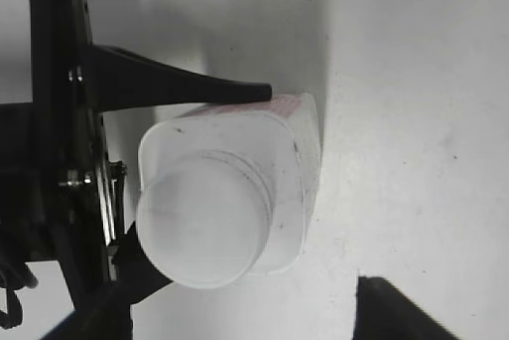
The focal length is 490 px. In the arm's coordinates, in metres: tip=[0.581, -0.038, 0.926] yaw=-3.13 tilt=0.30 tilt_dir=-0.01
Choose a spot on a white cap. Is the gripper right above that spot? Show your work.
White cap: at (204, 208)
Spot straight below the gripper: (276, 247)
Offset right in the image ≈ -0.017 m
Offset up in the image ≈ 0.020 m
Image right, in the arm's axes = (cos(yaw), sin(yaw)) = (cos(-3.13), sin(-3.13)) = (-1.000, -0.012)
Image up, in the arm's axes = (-sin(yaw), cos(yaw)) = (0.012, -1.000)
Move = offset right × image right + offset up × image up = -0.017 × (-1.000, -0.012) + 0.020 × (0.012, -1.000) = (0.017, -0.020) m
Target = tip + move = (0.581, -0.038) + (0.017, -0.020) = (0.598, -0.058) m
Length of the move = √(0.017² + (-0.020)²) = 0.026 m
Lined up (within 0.02 m)? 0.026 ≥ 0.02, so no
